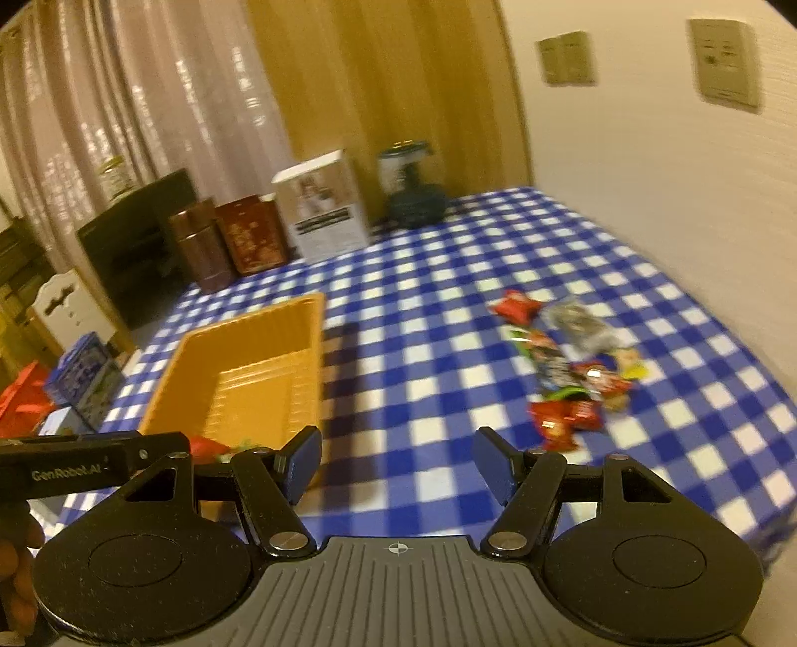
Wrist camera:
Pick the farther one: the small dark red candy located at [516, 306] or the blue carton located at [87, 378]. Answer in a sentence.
Measured from the camera, the farther of the small dark red candy located at [516, 306] and the blue carton located at [87, 378] is the blue carton.

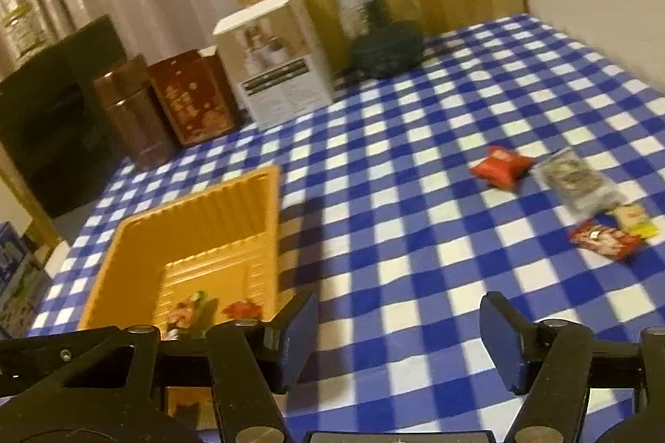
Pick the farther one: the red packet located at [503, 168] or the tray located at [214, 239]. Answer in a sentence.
Measured from the camera, the farther of the red packet located at [503, 168] and the tray located at [214, 239] is the tray.

